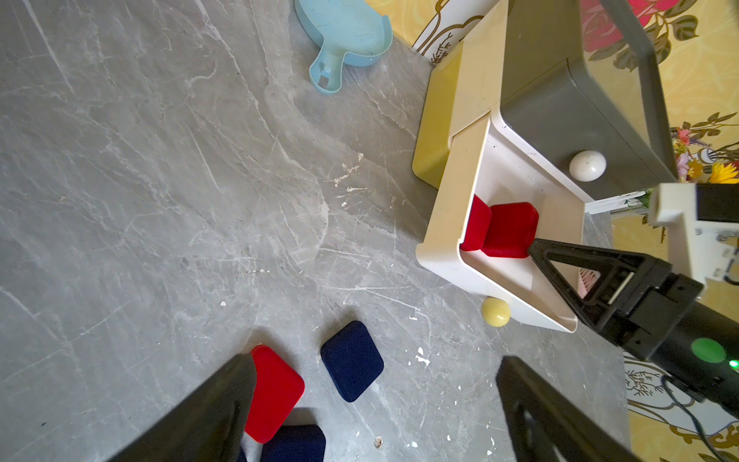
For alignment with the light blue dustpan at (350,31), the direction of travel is left.
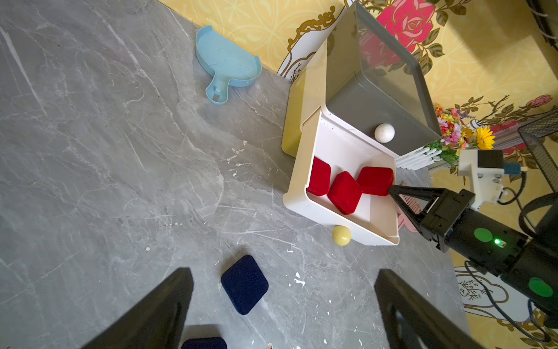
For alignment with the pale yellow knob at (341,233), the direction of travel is right.
